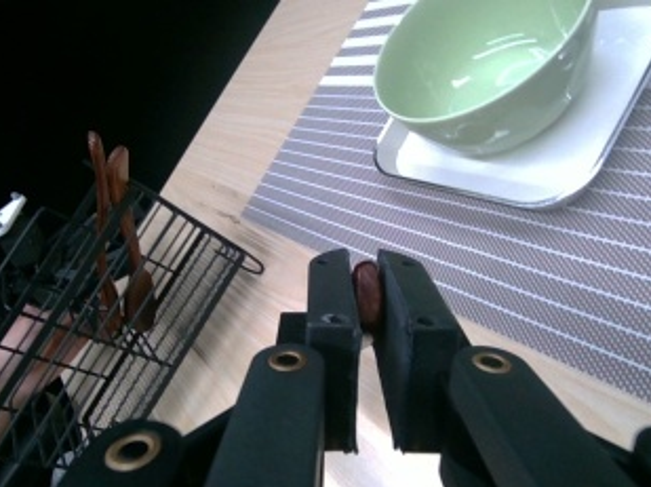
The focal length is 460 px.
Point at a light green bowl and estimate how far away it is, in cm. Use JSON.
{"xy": [481, 66], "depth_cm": 30.1}
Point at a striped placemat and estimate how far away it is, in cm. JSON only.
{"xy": [616, 279], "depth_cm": 21.1}
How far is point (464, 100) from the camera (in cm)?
30.2
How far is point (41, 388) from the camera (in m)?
0.45
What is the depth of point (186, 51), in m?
1.15
